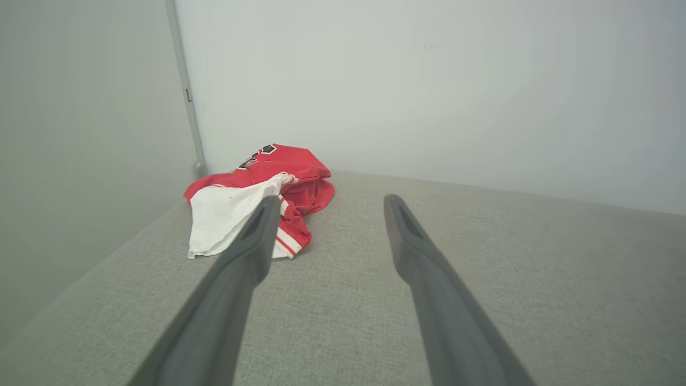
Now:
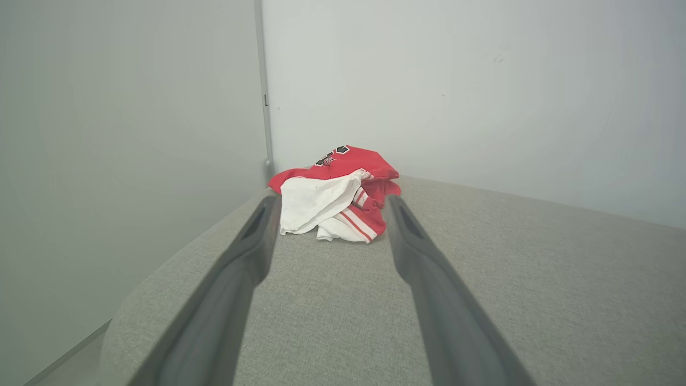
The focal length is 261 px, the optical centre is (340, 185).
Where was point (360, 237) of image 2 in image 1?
[283, 252]
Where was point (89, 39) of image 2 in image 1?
out of view
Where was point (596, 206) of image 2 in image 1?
[528, 187]
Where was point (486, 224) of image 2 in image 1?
[421, 220]
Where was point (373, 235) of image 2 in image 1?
[297, 248]
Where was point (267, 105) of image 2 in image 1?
[190, 101]
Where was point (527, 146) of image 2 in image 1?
[462, 133]
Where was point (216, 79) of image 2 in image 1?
[119, 74]
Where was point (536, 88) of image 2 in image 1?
[467, 75]
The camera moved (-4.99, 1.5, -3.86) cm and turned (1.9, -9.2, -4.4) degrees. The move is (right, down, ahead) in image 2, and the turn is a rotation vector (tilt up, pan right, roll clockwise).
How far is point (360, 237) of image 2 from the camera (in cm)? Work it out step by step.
In image 1: (283, 252)
Lens distortion: small
Without the rotation = (283, 252) rotated by (-1.9, 9.2, 4.4) degrees = (320, 257)
Parallax in x = 320 − 360 = -40 px
Pixels from centre = 320 − 340 = -20 px
Depth = (focal length × move right − pixels from centre × move ahead) / parallax = (261 × (-4.99) − (-20) × (-3.86)) / (-40) = (-1302.39 − 77.2) / (-40) = -1379.59 / (-40) = 34.5 cm
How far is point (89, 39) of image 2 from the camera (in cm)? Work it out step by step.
In image 1: out of view, so can't triangulate
Depth by eye ≈ 41.4 cm
